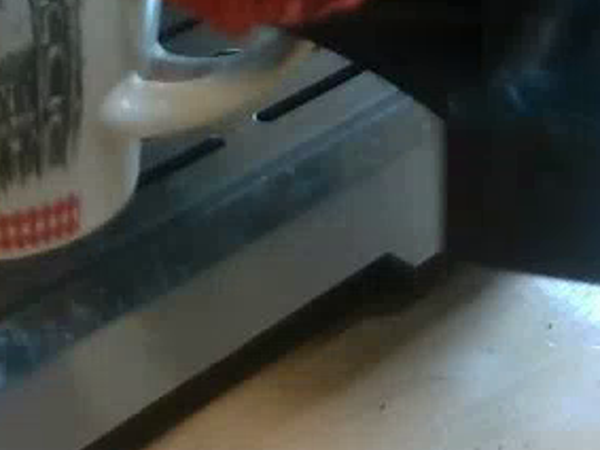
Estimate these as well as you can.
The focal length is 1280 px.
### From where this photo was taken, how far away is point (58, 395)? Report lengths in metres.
Roughly 0.261 meters from the viewpoint.

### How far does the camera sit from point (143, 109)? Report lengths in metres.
0.225 meters, roughly.

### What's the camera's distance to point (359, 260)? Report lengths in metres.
That's 0.322 meters.

